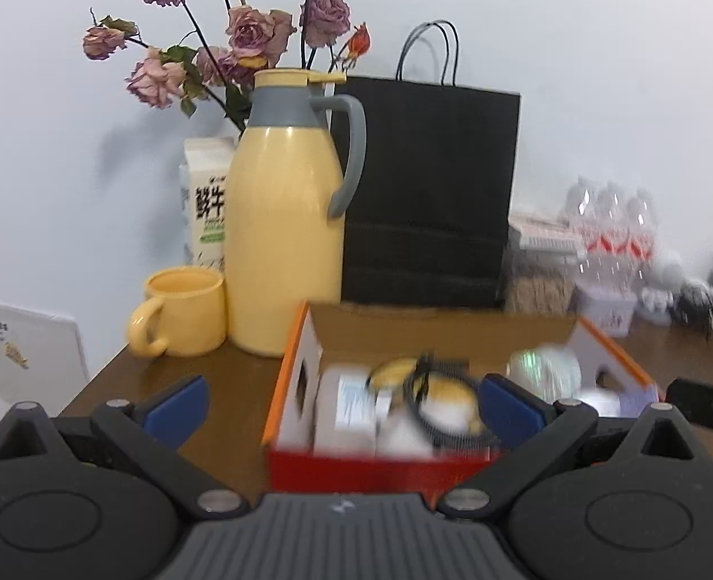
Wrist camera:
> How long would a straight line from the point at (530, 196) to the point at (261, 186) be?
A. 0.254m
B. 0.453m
B. 0.453m
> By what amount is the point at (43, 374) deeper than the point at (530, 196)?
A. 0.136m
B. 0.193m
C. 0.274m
B. 0.193m
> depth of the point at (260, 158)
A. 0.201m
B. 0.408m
B. 0.408m
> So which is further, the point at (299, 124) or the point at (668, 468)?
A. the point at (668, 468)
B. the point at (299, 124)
B. the point at (299, 124)
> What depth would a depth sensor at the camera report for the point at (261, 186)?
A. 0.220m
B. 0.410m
B. 0.410m
